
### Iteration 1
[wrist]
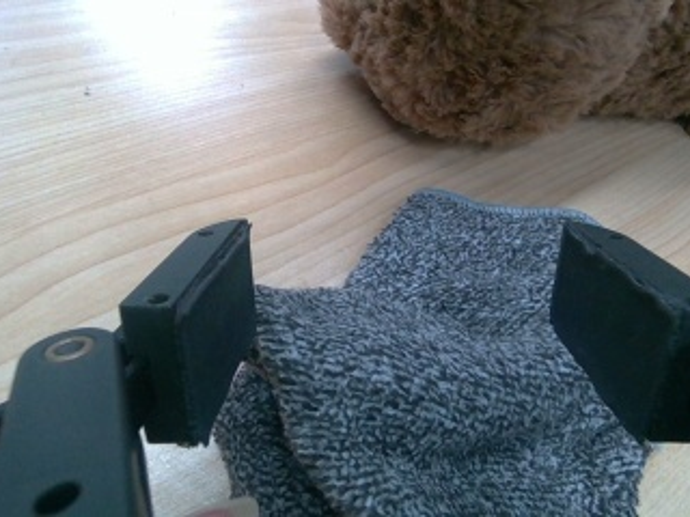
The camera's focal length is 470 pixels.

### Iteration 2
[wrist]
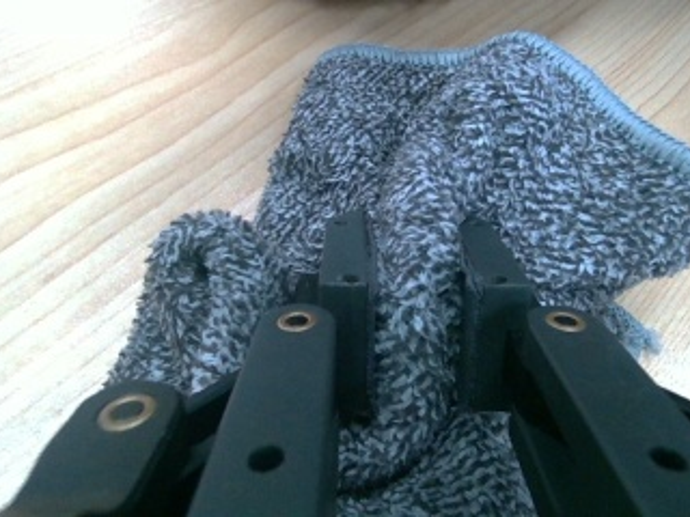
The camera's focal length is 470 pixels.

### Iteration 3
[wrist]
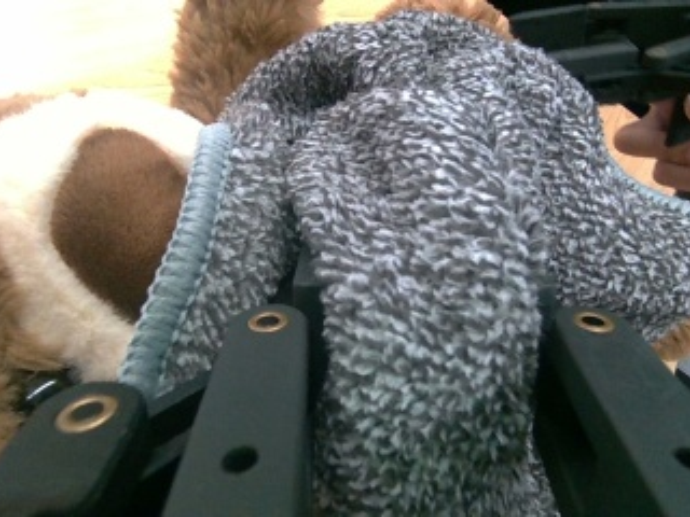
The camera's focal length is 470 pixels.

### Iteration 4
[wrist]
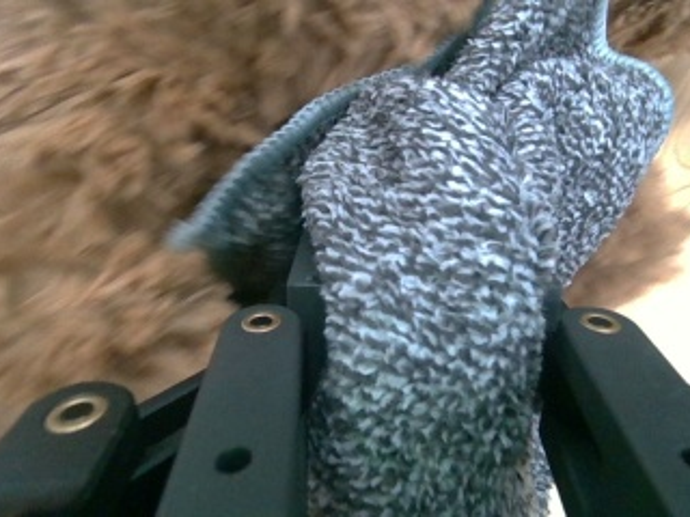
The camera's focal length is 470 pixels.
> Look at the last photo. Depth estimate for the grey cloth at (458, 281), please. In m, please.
The z-distance from the camera to the grey cloth at (458, 281) is 0.074 m.
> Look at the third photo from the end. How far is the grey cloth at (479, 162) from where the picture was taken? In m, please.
The z-distance from the camera to the grey cloth at (479, 162) is 0.100 m.
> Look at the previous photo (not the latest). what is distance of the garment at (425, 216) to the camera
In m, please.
The depth of the garment at (425, 216) is 0.078 m.
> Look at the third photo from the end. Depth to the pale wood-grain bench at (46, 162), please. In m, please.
Looking through the camera, the pale wood-grain bench at (46, 162) is about 0.134 m away.
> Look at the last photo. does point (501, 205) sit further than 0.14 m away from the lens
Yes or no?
no
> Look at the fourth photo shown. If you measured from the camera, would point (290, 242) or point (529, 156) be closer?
Of point (290, 242) and point (529, 156), nearest the camera position is point (529, 156).
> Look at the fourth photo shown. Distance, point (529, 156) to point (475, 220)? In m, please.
As the crow flies, point (529, 156) to point (475, 220) is 0.023 m.
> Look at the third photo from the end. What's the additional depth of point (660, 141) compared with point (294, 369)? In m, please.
Point (660, 141) sits deeper in the scene than point (294, 369), by 0.044 m.
